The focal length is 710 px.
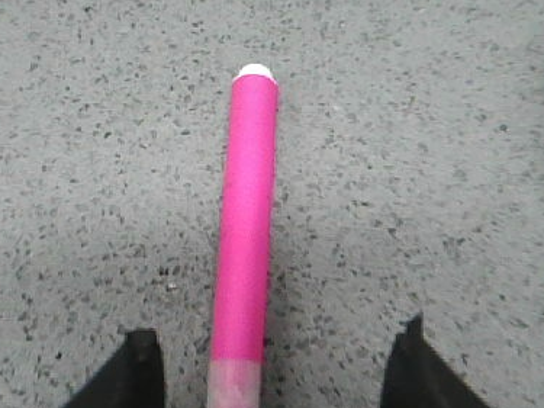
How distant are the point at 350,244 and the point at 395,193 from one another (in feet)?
0.081

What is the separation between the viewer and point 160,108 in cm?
24.5

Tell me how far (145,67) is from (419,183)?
0.104m

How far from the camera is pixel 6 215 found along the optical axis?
0.227 metres

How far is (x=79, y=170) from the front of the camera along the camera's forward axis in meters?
0.235

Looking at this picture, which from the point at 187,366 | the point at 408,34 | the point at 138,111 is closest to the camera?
the point at 187,366

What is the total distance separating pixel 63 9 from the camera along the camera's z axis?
25.4 centimetres

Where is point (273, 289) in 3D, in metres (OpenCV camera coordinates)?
(0.000, 0.027, 0.229)

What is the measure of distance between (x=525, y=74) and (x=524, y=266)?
74mm

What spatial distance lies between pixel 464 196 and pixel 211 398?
10.9cm

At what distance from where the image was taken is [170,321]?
0.222m

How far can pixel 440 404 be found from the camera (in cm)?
9.0

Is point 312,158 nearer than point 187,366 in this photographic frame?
No

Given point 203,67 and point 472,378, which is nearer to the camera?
point 472,378

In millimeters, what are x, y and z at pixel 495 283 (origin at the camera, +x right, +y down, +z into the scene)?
(74, 26, 237)

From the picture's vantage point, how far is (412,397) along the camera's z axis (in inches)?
3.79

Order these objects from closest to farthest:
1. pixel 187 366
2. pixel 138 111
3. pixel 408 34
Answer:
1. pixel 187 366
2. pixel 138 111
3. pixel 408 34

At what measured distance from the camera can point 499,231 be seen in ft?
0.797

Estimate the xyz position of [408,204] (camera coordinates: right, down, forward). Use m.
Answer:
(0.046, 0.000, 0.243)

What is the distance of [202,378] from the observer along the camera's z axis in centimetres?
21.8

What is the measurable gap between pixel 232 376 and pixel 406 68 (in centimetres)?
12.8

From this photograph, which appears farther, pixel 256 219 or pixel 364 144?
pixel 364 144

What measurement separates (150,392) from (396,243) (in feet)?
0.497
